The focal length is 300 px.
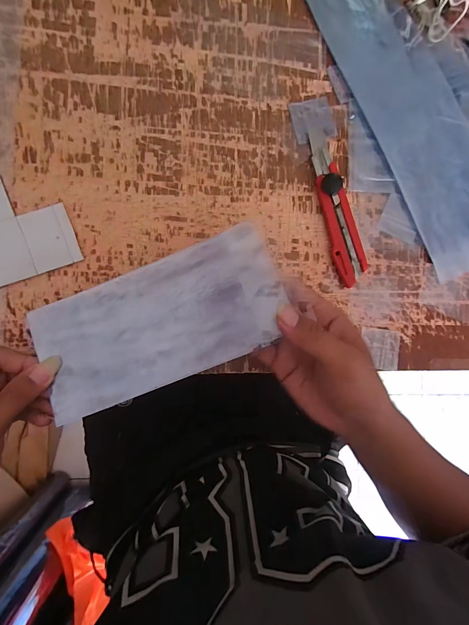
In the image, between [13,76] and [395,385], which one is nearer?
[13,76]

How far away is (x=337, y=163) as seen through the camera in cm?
33.1

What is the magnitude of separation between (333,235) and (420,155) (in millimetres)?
134

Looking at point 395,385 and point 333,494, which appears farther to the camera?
point 395,385

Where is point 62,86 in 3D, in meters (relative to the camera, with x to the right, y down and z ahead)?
(-0.174, -0.229, 0.299)

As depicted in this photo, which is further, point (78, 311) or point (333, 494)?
point (333, 494)

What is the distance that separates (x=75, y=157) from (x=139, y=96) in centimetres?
9.4

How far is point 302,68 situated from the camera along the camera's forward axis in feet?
1.099

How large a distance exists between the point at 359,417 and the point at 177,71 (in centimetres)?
38.6

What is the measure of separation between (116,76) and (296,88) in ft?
0.635

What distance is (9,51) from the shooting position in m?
0.293

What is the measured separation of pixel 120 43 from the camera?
0.308 meters

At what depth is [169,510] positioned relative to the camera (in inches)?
12.68

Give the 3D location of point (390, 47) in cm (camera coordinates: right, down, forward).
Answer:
(18.1, -30.8, 34.3)

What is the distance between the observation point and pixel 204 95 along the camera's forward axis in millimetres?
318

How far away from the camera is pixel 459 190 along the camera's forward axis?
1.093ft

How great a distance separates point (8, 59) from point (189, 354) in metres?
0.344

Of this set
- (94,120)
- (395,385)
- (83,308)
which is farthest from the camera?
(395,385)

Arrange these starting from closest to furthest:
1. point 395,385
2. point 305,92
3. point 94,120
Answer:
point 94,120 → point 305,92 → point 395,385

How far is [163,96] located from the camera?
31.2 cm

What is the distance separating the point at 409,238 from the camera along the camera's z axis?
13.27 inches

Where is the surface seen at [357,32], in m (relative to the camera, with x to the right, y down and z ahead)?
(0.142, -0.324, 0.341)

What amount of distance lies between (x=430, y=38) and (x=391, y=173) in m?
0.178
